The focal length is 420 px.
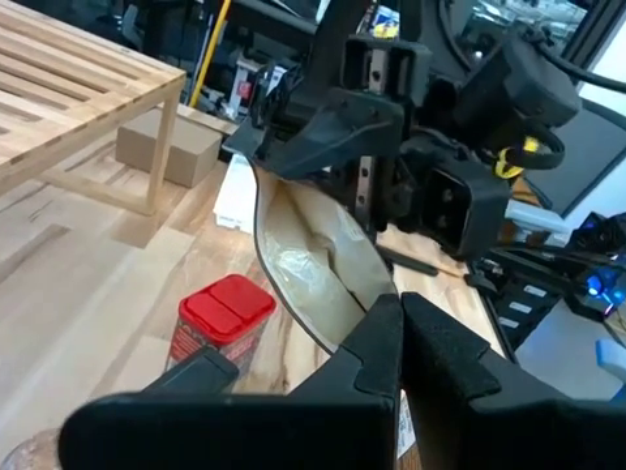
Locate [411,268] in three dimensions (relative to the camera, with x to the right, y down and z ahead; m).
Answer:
(0.148, 0.050, 0.625)

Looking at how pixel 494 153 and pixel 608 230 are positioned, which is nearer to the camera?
pixel 494 153

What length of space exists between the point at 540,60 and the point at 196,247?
0.38 metres

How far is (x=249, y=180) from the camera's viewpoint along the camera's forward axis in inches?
24.50

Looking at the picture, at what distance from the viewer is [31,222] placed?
1.421ft

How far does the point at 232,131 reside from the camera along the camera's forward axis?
79.0cm

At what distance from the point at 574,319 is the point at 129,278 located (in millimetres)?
2706

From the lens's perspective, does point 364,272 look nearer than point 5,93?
Yes

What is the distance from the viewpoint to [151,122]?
594 mm

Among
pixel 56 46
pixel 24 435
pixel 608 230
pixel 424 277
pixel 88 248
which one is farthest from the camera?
pixel 608 230

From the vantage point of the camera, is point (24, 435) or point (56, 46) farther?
point (56, 46)

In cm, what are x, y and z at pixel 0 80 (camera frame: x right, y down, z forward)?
(-19.4, -9.6, 28.0)

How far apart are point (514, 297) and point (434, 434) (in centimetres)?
80.4

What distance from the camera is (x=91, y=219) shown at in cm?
46.6

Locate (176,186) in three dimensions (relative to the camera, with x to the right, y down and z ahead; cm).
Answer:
(-18.3, -6.6, 58.8)

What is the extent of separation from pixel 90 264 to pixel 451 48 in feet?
1.28

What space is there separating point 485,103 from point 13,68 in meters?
0.32

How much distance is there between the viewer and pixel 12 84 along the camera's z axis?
282 millimetres

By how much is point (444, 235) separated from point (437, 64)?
188 mm

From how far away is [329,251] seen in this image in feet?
0.41

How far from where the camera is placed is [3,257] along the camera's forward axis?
1.262 ft

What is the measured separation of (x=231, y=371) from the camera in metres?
0.26

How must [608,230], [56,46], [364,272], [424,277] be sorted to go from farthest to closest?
[608,230], [424,277], [56,46], [364,272]
